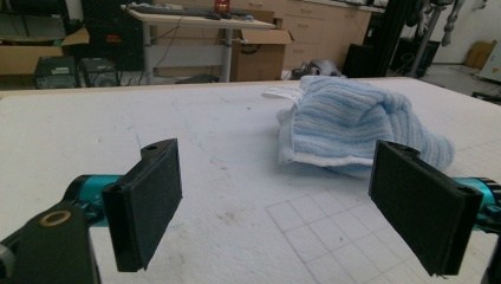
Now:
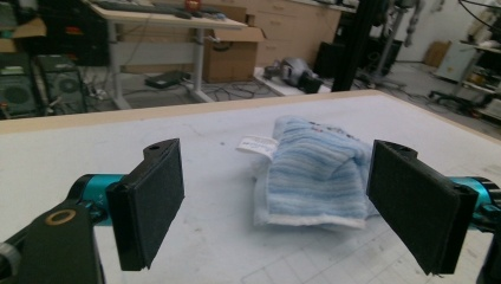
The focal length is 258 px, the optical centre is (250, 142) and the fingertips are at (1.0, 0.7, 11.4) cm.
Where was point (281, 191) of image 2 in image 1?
[306, 133]
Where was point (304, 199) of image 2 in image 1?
[330, 142]
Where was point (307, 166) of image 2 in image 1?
[333, 110]
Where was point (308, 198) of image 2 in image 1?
[335, 142]
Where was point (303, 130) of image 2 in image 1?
[329, 80]
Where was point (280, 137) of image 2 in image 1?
[306, 89]
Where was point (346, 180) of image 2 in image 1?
[374, 125]
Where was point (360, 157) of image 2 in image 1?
[390, 104]
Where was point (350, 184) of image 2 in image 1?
[378, 128]
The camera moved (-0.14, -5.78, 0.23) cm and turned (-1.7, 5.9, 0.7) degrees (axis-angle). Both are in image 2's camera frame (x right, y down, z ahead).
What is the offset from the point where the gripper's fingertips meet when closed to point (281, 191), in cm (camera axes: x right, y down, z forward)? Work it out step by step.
Same point in image 1: (306, 133)
Lens distortion: small
Corrected for the turn = (306, 133) rotated by (1.7, -5.9, -0.7) degrees = (279, 125)
Parallax in y = 125 - 191 = -66 px
Pixels from centre = 125 - 142 = -17 px
Depth = (focal length * move down - pixels from centre * move ahead) / parallax = (258 * (-5.78) - (-17) * 0.23) / (-66) = (-1491.24 - (-3.91)) / (-66) = -1487.33 / (-66) = 22.5 cm
Right of the camera = (x - centre x) * depth / focal length = (281 - 250) * 22.5 / 258 = 2.7 cm
Down from the camera = (y - centre y) * depth / focal length = (191 - 142) * 22.5 / 258 = 4.3 cm
Offset = (right, down, depth) - fingertips = (2.7, 4.3, 22.5) - (1.0, 0.7, 11.4) = (1.7, 3.6, 11.1) cm
Is that point where the fingertips would close? no
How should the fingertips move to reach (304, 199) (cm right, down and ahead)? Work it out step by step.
Same point in image 1: (330, 142)
Lens distortion: small
Corrected for the turn = (330, 142) rotated by (1.7, -5.9, -0.7) degrees = (302, 134)
Parallax in y = 134 - 199 = -65 px
Pixels from centre = 134 - 142 = -8 px
Depth = (focal length * move down - pixels from centre * move ahead) / parallax = (258 * (-5.78) - (-8) * 0.23) / (-65) = (-1491.24 - (-1.84)) / (-65) = -1489.4 / (-65) = 22.9 cm
Right of the camera = (x - centre x) * depth / focal length = (304 - 250) * 22.9 / 258 = 4.8 cm
Down from the camera = (y - centre y) * depth / focal length = (199 - 142) * 22.9 / 258 = 5.1 cm
Offset = (right, down, depth) - fingertips = (4.8, 5.1, 22.9) - (1.0, 0.7, 11.4) = (3.8, 4.4, 11.5) cm
Is that point where the fingertips would close? no
